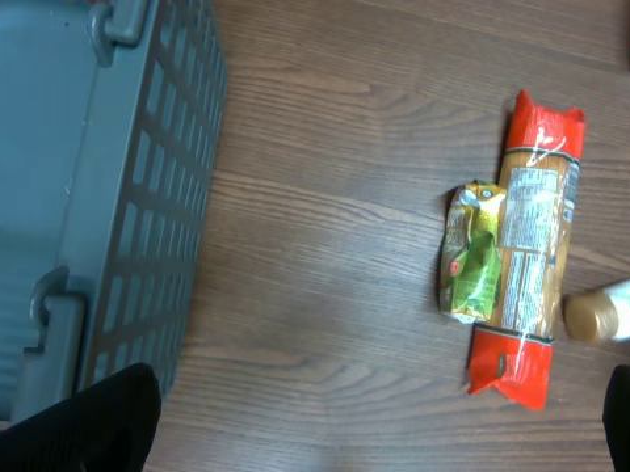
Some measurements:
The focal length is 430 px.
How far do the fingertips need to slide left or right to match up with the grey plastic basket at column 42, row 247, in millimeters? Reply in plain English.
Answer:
The left-right offset of the grey plastic basket at column 42, row 247 with respect to the end effector is 313 mm left.
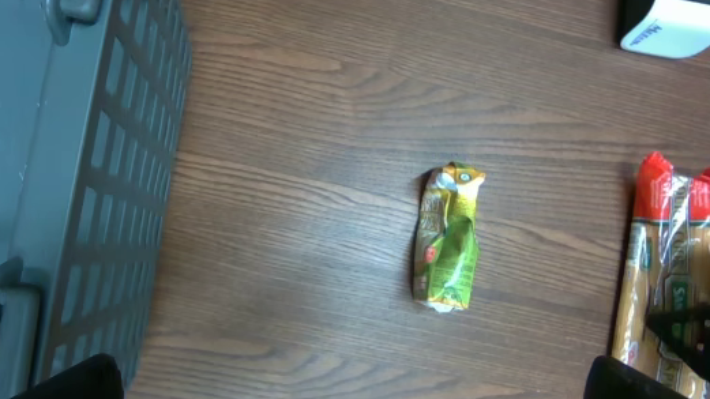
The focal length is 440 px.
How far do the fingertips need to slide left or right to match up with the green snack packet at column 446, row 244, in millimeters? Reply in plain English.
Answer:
The left-right offset of the green snack packet at column 446, row 244 with respect to the end effector is 88 mm right.
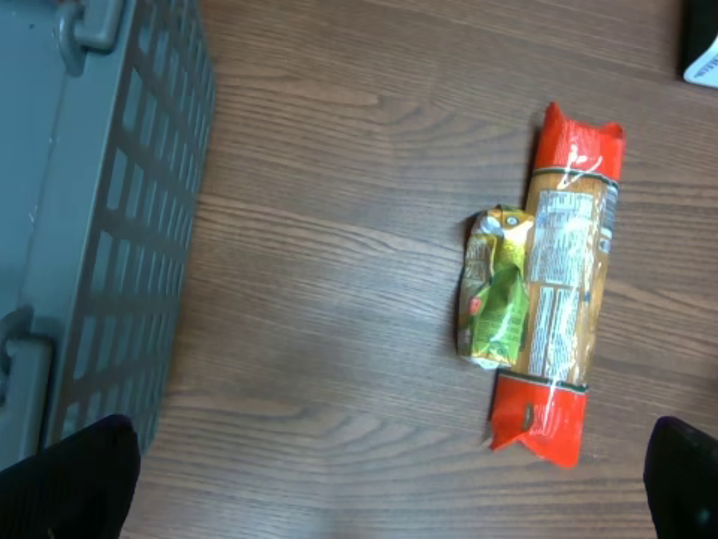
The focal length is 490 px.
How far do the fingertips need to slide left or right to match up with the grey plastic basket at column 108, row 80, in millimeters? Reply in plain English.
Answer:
The left-right offset of the grey plastic basket at column 108, row 80 with respect to the end effector is 106 mm left.
